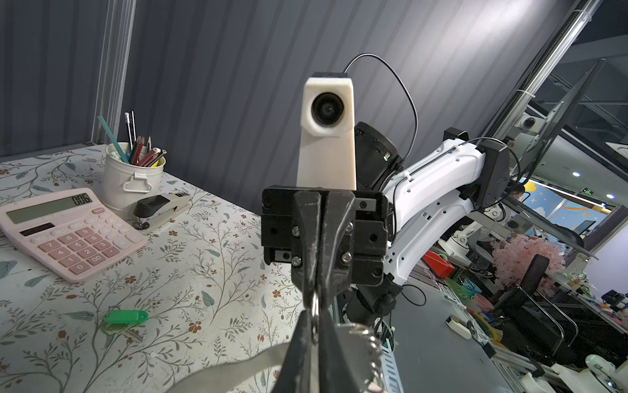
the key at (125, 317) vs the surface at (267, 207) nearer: the surface at (267, 207)
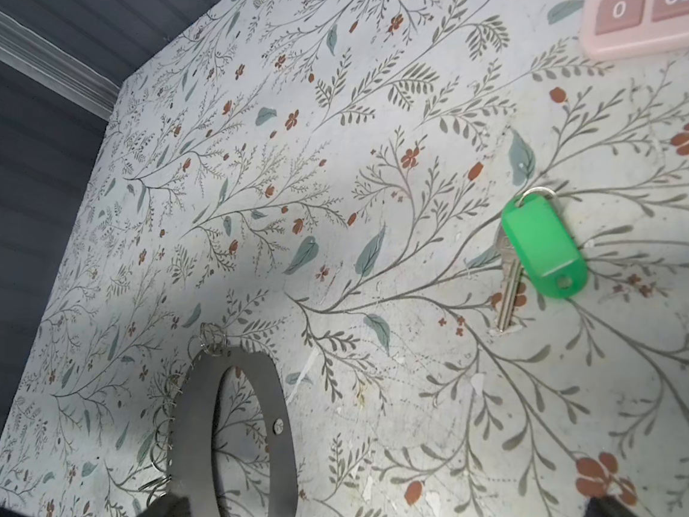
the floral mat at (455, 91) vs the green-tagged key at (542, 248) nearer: the green-tagged key
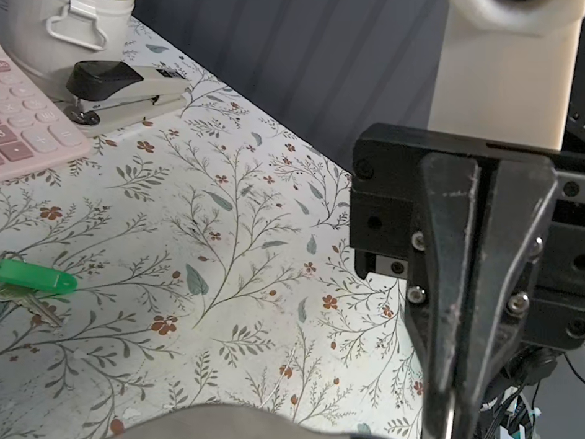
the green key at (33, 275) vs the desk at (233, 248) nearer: the green key
